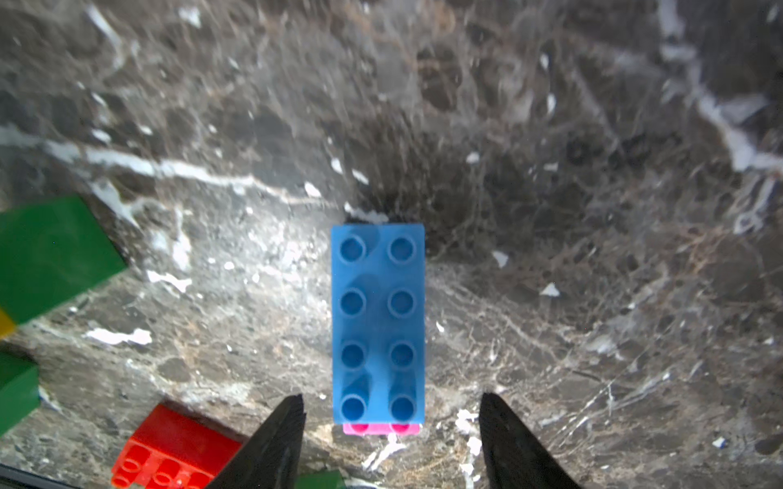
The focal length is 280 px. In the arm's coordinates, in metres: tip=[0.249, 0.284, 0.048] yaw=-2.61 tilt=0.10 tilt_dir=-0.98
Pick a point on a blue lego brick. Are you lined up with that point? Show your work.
Blue lego brick: pixel (376, 253)
Where the gripper would land: (389, 408)
Offset right in the image ≈ -0.004 m
Offset up in the image ≈ 0.049 m
Image right, in the arm's axes = (cos(yaw), sin(yaw)) = (cos(-2.61), sin(-2.61)) = (-0.862, -0.507)
Image up, in the arm's axes = (-sin(yaw), cos(yaw)) = (0.507, -0.862)
Move = offset right × image right + offset up × image up = -0.004 × (-0.862, -0.507) + 0.049 × (0.507, -0.862) = (0.028, -0.040) m
Goal = tip + move = (0.249, 0.284) + (0.028, -0.040) = (0.277, 0.244) m
Distance to move = √(0.028² + (-0.040)²) = 0.049 m
Lined up (within 0.02 m)? 0.049 ≥ 0.02, so no
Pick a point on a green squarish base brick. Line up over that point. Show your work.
Green squarish base brick: pixel (69, 245)
Where the gripper would land: (389, 408)
Offset right in the image ≈ -0.117 m
Offset up in the image ≈ 0.047 m
Image right, in the arm's axes = (cos(yaw), sin(yaw)) = (cos(-2.61), sin(-2.61)) = (-0.862, -0.507)
Image up, in the arm's axes = (-sin(yaw), cos(yaw)) = (0.507, -0.862)
Move = offset right × image right + offset up × image up = -0.117 × (-0.862, -0.507) + 0.047 × (0.507, -0.862) = (0.125, 0.019) m
Goal = tip + move = (0.249, 0.284) + (0.125, 0.019) = (0.374, 0.303) m
Distance to move = √(0.125² + 0.019²) = 0.126 m
Already lined up (within 0.02 m)? 0.126 ≥ 0.02, so no
